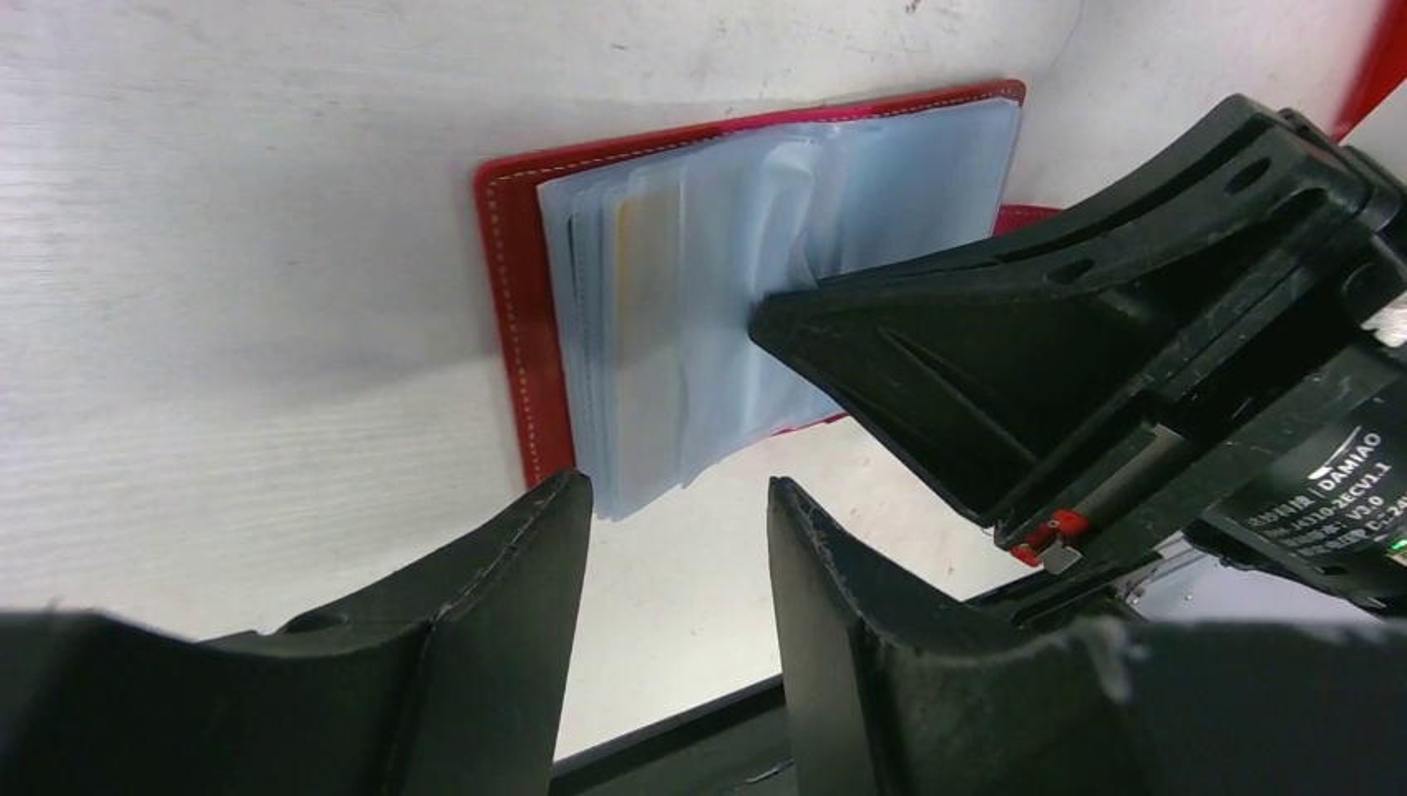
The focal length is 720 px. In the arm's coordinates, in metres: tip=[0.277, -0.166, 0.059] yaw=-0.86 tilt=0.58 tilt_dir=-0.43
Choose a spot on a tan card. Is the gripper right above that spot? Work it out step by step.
Tan card: pixel (639, 307)
Spot straight below the gripper: (586, 375)
Gap right in the picture ≈ 0.016 m
Gap up in the picture ≈ 0.015 m
Picture right, in the arm's axes = (cos(yaw), sin(yaw)) = (cos(-0.86), sin(-0.86)) = (0.652, -0.758)
Picture up, in the arm's axes = (-sin(yaw), cos(yaw)) = (0.758, 0.652)
Move = gap right · picture right + gap up · picture up = 0.016 · (0.652, -0.758) + 0.015 · (0.758, 0.652) = (0.022, -0.002) m
New position = tip + move = (0.277, -0.166) + (0.022, -0.002) = (0.299, -0.168) m
Length of the move = √(0.022² + (-0.002)²) = 0.022 m
Lined up (within 0.02 m)? 0.022 ≥ 0.02, so no
